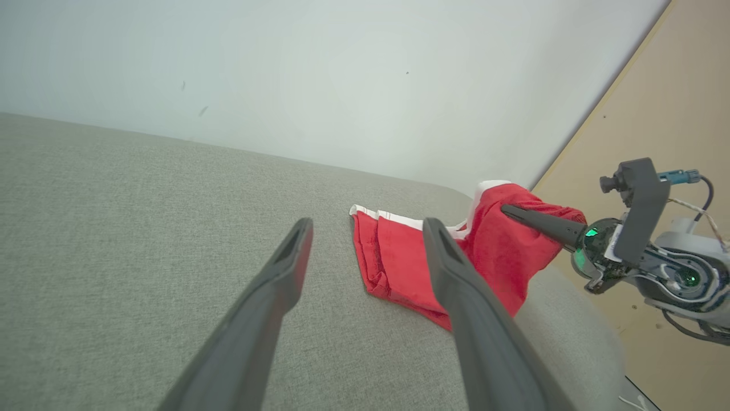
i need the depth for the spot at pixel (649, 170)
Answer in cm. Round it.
23cm

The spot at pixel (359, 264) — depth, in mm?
289mm

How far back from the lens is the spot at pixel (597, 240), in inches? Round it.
9in

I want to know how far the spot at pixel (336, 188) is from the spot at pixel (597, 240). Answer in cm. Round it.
31cm

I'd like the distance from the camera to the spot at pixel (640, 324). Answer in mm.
852mm

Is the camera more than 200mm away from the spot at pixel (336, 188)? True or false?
true

